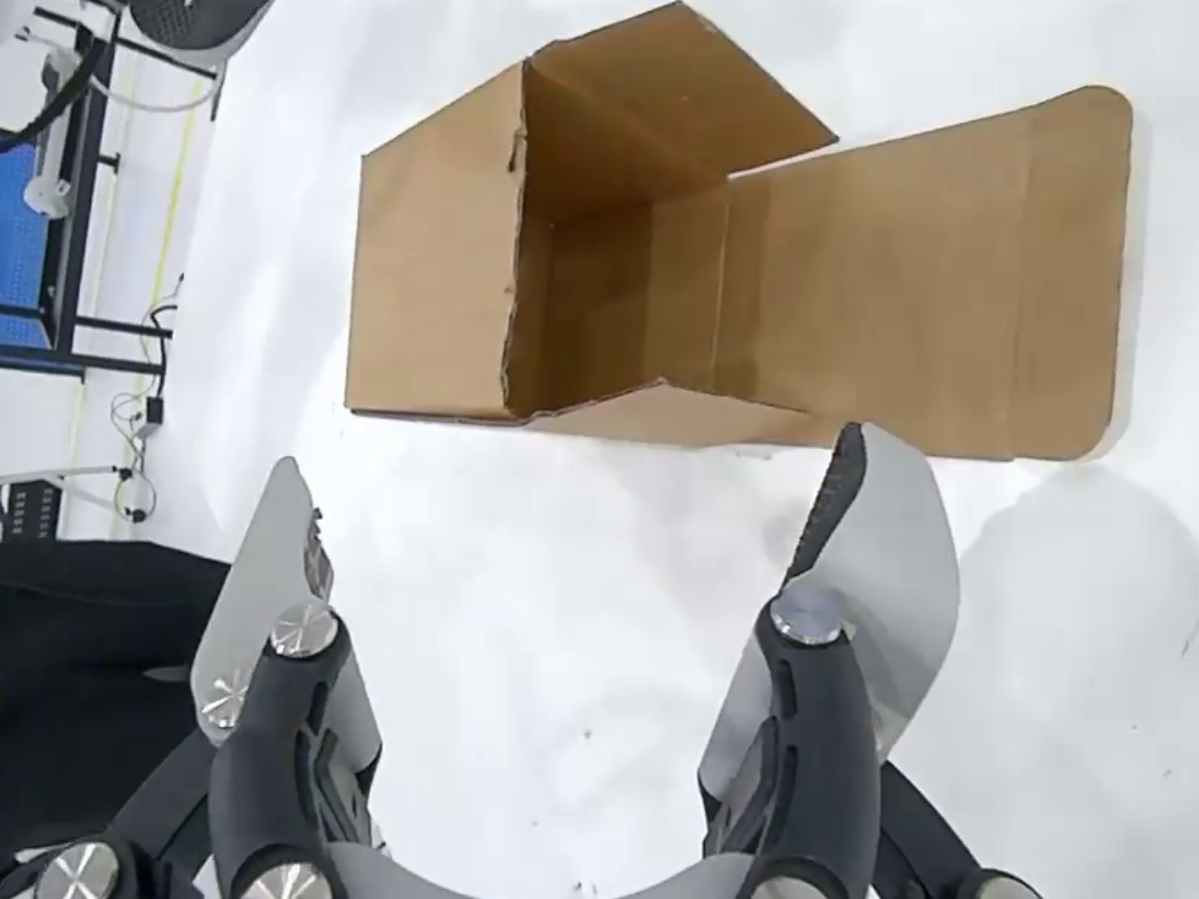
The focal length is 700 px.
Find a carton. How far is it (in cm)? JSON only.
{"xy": [597, 245], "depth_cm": 24.1}
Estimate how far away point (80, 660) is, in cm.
70.8
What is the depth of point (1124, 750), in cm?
13.1
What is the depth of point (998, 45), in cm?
15.3
